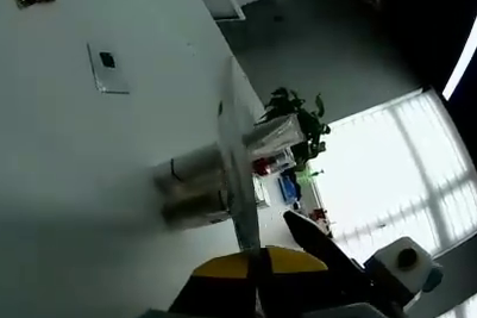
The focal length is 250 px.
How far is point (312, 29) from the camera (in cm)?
319.6
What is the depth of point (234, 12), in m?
1.339
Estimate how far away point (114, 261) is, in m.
0.181
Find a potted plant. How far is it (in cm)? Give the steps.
Pixel: (284, 103)
Endpoints: (277, 90), (321, 151)
Size in pixels = √((321 - 277)² + (151 - 90)²) = 75 px
Physical size ≈ 35.0 cm
Depth = focal length × physical size / size in pixels = 250 × 35.0 / 75 = 116.7 cm
